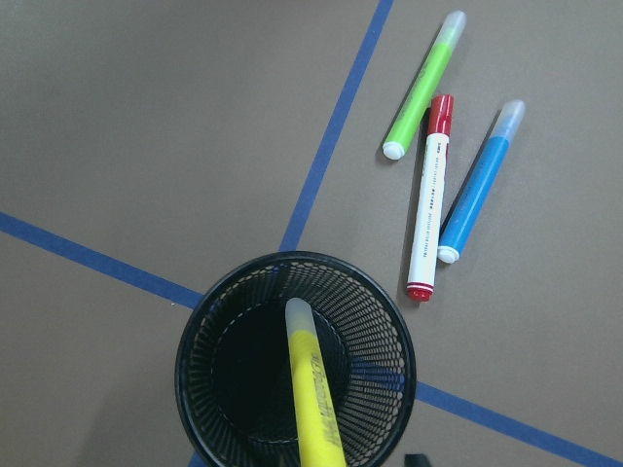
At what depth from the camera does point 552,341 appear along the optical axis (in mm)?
285

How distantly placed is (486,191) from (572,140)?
0.092m

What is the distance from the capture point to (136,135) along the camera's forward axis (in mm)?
287

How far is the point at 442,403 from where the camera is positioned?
0.265 metres

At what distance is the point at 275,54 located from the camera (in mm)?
318

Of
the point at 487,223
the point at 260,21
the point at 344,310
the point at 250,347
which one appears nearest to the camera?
the point at 344,310

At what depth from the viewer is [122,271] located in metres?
0.261

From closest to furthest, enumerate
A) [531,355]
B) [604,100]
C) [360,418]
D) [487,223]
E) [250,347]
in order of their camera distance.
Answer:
1. [360,418]
2. [250,347]
3. [531,355]
4. [487,223]
5. [604,100]

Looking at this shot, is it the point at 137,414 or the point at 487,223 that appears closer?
the point at 137,414

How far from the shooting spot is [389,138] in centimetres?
30.0

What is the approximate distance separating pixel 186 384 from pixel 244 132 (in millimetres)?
178

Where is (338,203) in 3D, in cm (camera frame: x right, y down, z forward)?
(1.7, -2.1, 29.3)

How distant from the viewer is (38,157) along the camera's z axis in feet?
0.900

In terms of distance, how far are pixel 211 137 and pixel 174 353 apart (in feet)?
0.447

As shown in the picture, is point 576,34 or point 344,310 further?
point 576,34

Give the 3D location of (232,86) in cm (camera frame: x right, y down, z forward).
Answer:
(-5.4, -10.1, 30.6)

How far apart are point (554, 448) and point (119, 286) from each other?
272 mm

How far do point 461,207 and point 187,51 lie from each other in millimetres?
214

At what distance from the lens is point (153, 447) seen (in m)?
0.238

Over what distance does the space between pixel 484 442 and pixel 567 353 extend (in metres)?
0.079

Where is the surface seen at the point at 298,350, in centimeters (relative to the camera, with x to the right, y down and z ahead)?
(-0.6, 5.3, 20.7)

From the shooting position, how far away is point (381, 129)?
0.313m

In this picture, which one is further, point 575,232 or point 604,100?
point 604,100
